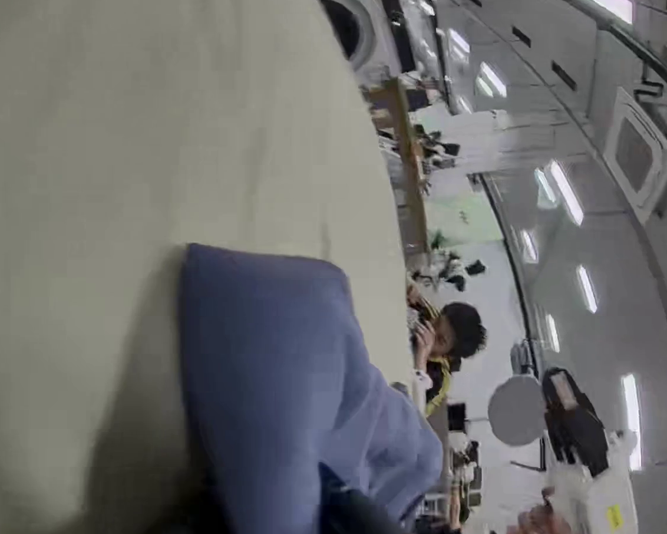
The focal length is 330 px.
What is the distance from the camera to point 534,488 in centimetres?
472.5

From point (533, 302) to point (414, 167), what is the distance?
5.949m

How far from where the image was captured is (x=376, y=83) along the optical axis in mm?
1455

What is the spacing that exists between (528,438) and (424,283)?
7.936 ft

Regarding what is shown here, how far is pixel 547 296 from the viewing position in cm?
625.2

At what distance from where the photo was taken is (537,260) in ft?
21.484

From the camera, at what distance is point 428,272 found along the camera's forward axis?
14.867 feet

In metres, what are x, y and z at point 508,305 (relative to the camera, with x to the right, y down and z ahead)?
(3.611, 0.659, 6.370)

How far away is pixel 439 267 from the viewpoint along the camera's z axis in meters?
4.472

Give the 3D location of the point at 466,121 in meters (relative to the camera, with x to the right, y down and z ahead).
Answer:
(2.914, -3.138, 6.572)

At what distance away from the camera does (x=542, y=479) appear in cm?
478.9

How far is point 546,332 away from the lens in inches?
238.67

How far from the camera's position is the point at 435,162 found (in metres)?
4.533

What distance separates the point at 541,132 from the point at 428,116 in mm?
2505

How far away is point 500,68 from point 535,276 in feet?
15.968

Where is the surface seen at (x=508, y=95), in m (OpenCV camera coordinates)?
(4.051, -3.954, 6.512)
